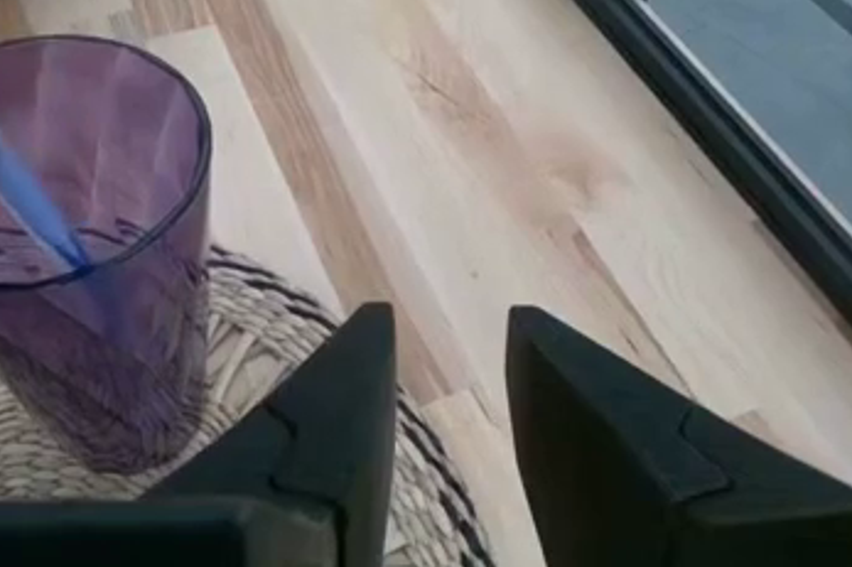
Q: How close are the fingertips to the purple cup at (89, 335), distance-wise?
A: 129 mm
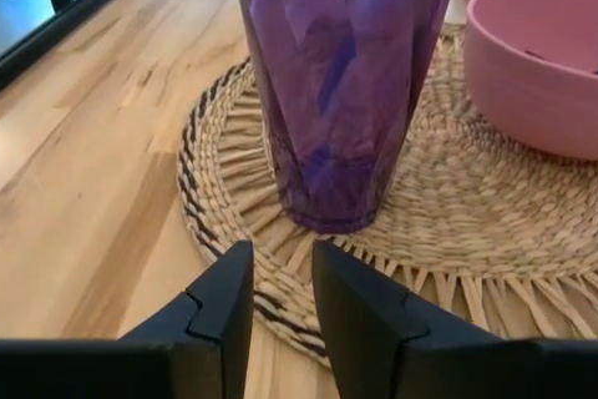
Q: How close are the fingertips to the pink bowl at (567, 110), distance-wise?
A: 195 mm
